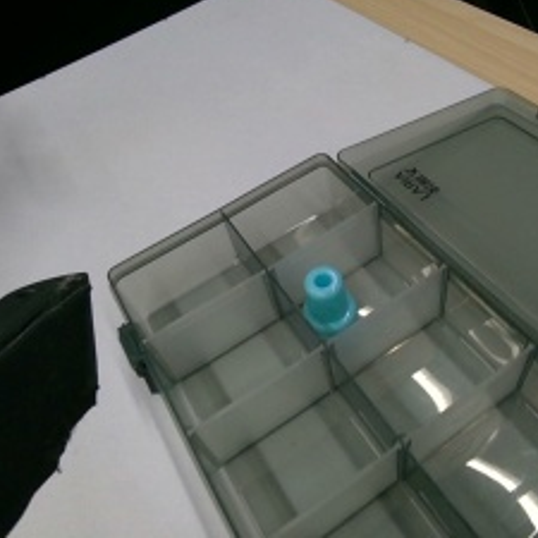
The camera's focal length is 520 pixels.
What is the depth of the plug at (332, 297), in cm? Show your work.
Actual size ≈ 2.2 cm
Edges: (305, 312), (347, 289)
Size in the image = √((347 - 305)² + (312 - 289)²) = 48 px
Depth = focal length · actual size / size in the image = 520 · 2.2 / 48 = 23.8 cm
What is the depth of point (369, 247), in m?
0.272
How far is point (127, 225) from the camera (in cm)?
33.2
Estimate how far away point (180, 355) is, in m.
0.242
